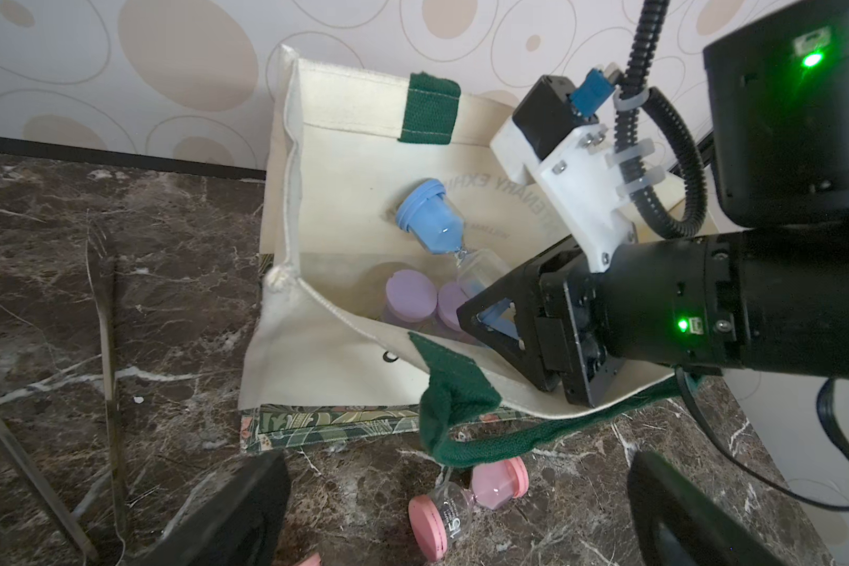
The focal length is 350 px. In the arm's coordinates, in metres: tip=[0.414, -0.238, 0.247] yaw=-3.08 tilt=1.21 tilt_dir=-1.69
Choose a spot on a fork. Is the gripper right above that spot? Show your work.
Fork: pixel (98, 245)
Going straight down, the gripper lands at: (321, 544)
Offset right in the image: about -0.229 m
Offset up in the image: about 0.184 m
Image right, in the arm's axes = (cos(yaw), sin(yaw)) = (cos(-3.08), sin(-3.08)) = (-0.998, -0.062)
Image up, in the arm's axes = (-sin(yaw), cos(yaw)) = (0.062, -0.998)
Move = offset right * image right + offset up * image up = -0.229 * (-0.998, -0.062) + 0.184 * (0.062, -0.998) = (0.240, -0.169) m
Goal = tip + move = (0.414, -0.238) + (0.240, -0.169) = (0.654, -0.407) m
Length of the move = sqrt(0.240^2 + (-0.169)^2) = 0.294 m
Lined up (within 0.02 m)? 0.294 >= 0.02, so no
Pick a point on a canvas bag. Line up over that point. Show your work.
Canvas bag: pixel (343, 166)
Going straight down, the gripper lands at: (321, 544)
Offset right in the image: about -0.054 m, ignoring height (the point only appears right of the landing spot because of the viewpoint)
Offset up in the image: about 0.164 m
Image right, in the arm's axes = (cos(yaw), sin(yaw)) = (cos(-3.08), sin(-3.08)) = (-0.998, -0.062)
Image up, in the arm's axes = (-sin(yaw), cos(yaw)) = (0.062, -0.998)
Move = offset right * image right + offset up * image up = -0.054 * (-0.998, -0.062) + 0.164 * (0.062, -0.998) = (0.064, -0.160) m
Goal = tip + move = (0.414, -0.238) + (0.064, -0.160) = (0.478, -0.398) m
Length of the move = sqrt(0.064^2 + (-0.160)^2) = 0.172 m
Already lined up (within 0.02 m)? 0.172 >= 0.02, so no
